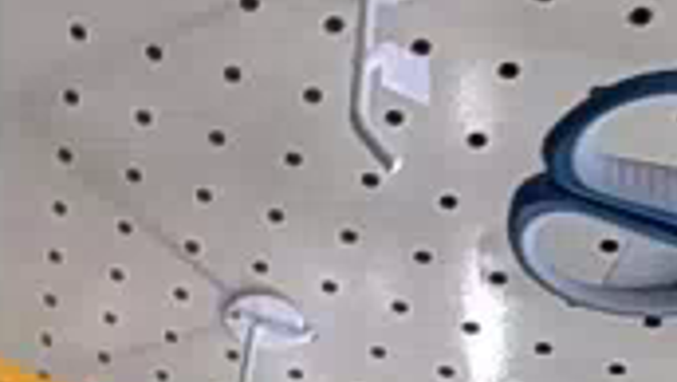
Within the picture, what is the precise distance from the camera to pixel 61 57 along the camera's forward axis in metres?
0.300

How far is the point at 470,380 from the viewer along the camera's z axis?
383 millimetres

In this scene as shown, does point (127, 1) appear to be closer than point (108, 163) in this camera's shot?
Yes

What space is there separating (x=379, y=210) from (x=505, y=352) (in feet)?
0.283

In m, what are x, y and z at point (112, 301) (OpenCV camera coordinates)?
(-0.101, 0.050, 0.378)

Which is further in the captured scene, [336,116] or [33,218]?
[33,218]

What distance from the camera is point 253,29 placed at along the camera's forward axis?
0.287m

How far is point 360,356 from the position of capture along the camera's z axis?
382 millimetres

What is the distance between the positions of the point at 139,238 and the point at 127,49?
91mm

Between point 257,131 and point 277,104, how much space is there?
1.4 cm

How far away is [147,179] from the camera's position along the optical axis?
0.332 m

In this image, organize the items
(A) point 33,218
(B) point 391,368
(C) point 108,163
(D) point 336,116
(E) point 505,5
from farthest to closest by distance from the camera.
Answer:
(B) point 391,368, (A) point 33,218, (C) point 108,163, (D) point 336,116, (E) point 505,5

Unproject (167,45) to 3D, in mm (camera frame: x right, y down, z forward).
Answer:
(-60, -51, 293)

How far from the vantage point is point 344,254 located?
0.346 metres

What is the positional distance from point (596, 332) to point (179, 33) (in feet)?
0.646

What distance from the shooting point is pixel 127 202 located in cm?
34.0

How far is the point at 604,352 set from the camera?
1.196 ft

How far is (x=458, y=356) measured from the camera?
0.375 meters

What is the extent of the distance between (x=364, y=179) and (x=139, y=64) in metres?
0.092

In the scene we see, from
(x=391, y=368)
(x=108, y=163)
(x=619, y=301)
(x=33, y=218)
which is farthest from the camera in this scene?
(x=391, y=368)

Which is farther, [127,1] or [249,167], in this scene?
[249,167]

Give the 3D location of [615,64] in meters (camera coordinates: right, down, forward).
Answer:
(0.085, -0.040, 0.286)

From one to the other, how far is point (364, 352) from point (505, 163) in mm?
113
